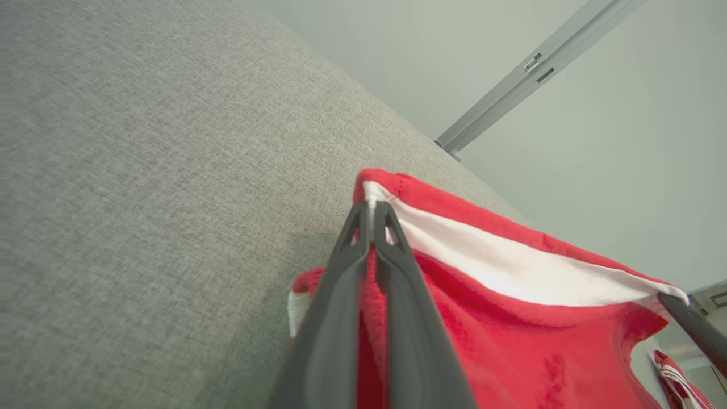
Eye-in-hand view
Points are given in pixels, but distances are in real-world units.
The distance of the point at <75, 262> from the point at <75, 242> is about 0.007 m.
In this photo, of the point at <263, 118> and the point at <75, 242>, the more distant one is the point at <263, 118>.
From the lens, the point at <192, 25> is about 0.186 m away.
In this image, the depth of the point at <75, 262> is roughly 0.088 m.
